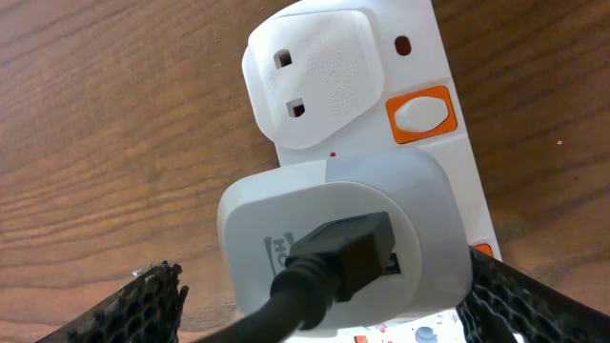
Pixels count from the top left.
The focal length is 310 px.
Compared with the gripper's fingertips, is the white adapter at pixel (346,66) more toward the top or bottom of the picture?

top

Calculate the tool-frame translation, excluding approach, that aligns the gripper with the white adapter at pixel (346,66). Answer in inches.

right by 0.6 inches, then up by 2.4 inches

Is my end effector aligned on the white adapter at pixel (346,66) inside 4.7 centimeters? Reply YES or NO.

NO

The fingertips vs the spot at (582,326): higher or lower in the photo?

higher

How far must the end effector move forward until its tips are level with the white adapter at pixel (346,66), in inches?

1.3 inches

